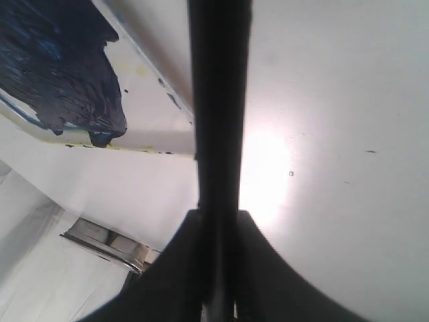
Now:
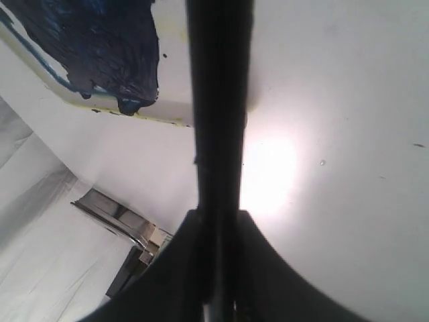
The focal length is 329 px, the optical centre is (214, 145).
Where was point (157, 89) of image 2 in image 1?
[125, 121]
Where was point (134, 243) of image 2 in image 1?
[129, 268]
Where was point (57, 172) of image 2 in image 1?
[42, 205]
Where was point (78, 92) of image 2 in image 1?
[49, 130]
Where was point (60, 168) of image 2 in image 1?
[45, 201]
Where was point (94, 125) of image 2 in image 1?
[71, 158]
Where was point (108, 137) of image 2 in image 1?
[86, 168]
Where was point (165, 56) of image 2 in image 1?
[126, 91]
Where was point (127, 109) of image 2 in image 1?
[99, 141]
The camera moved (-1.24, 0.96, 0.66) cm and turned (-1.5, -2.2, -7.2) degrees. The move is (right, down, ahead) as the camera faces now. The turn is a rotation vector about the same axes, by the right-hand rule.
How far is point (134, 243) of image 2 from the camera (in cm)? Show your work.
In image 1: (129, 268)
Lens distortion: small
With the camera's turn undone = (129, 268) rotated by (1.5, 2.2, 7.2) degrees = (129, 247)
Disparity in x = 129 − 134 = -5 px, too small to triangulate
Estimated depth ≈ 89.0 cm
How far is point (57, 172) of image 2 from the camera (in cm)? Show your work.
In image 1: (42, 205)
Lens distortion: small
With the camera's turn undone = (42, 205) rotated by (1.5, 2.2, 7.2) degrees = (53, 174)
Disparity in x = 53 − 57 = -4 px, too small to triangulate
Estimated depth ≈ 92.9 cm
